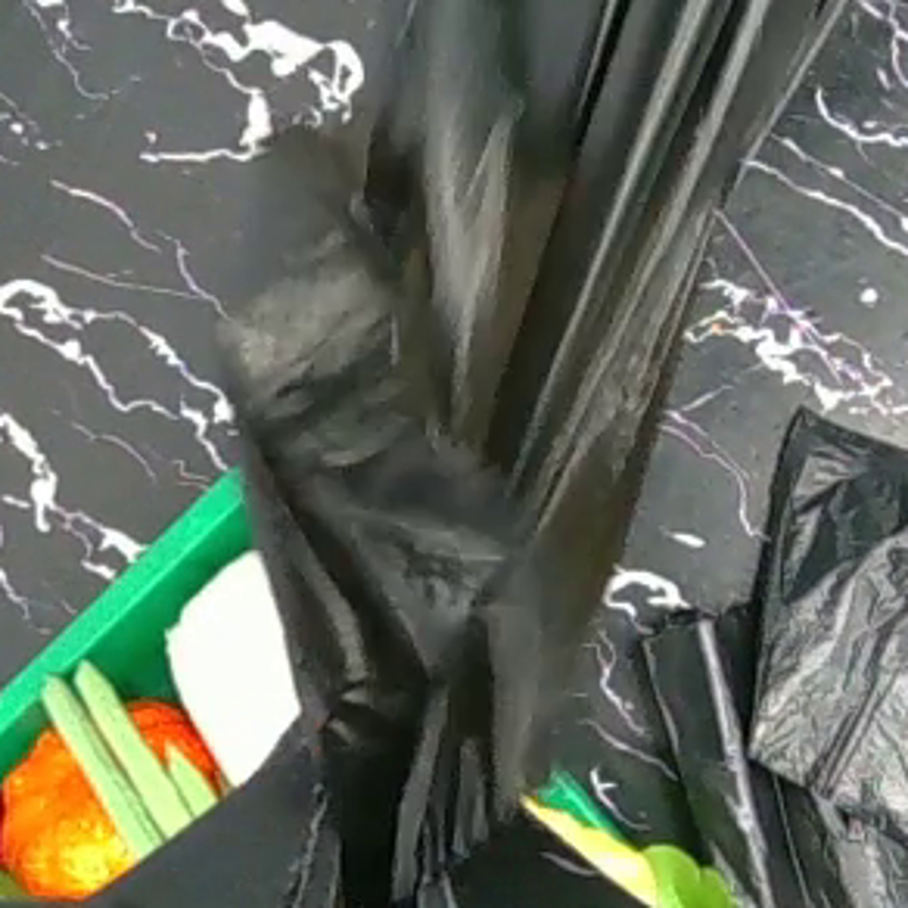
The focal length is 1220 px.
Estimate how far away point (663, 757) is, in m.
0.42
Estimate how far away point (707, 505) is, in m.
0.42
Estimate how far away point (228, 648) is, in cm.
39.2
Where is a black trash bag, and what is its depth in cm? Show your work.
Position in the image: (897, 555)
Endpoints: (871, 826), (901, 451)
Size in pixels = √((901 - 871)² + (826 - 451)²) = 376 px
Actual size ≈ 12.5 cm
Distance = focal length × actual size / size in pixels = 1220 × 12.5 / 376 = 40.6 cm
